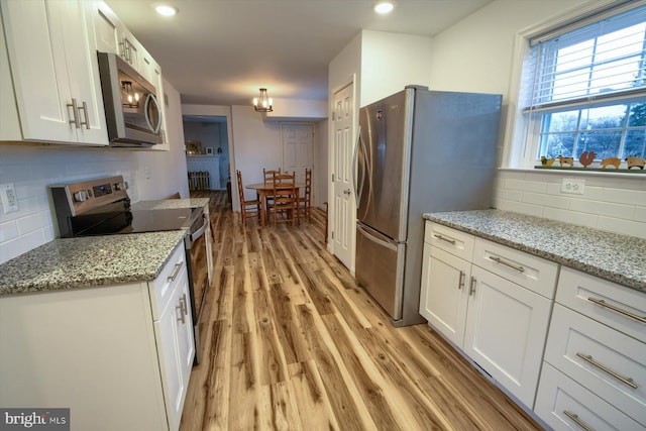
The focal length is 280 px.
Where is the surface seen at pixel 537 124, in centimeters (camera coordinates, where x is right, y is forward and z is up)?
(143, 190, 61)

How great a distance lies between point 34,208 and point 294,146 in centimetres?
564

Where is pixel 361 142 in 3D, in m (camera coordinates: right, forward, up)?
(0.33, 2.44, 0.62)

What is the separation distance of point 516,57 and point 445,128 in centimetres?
67

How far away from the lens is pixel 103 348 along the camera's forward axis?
1035 millimetres

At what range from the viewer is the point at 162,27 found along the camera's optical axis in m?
2.38

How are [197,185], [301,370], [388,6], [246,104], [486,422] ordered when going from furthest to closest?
1. [197,185]
2. [246,104]
3. [388,6]
4. [301,370]
5. [486,422]

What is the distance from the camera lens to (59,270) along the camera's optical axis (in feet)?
3.42

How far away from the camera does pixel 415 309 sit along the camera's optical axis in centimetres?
212

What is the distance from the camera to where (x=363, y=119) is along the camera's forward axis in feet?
7.73

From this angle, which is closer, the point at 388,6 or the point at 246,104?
the point at 388,6

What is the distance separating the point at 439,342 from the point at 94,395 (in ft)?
6.17

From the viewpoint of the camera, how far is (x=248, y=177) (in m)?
6.41

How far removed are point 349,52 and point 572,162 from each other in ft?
6.78

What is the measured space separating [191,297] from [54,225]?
757mm

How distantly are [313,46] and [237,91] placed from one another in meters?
2.36

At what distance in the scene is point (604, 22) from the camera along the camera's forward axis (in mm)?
1502

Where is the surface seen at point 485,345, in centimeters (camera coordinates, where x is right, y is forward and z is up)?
(88, 154, -71)

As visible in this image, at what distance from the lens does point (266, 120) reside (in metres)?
6.26

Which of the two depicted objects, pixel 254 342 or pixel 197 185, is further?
pixel 197 185

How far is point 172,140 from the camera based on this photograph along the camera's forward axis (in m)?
4.26

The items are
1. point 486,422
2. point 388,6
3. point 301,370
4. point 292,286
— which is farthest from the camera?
point 292,286

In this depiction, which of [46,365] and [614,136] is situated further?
[614,136]
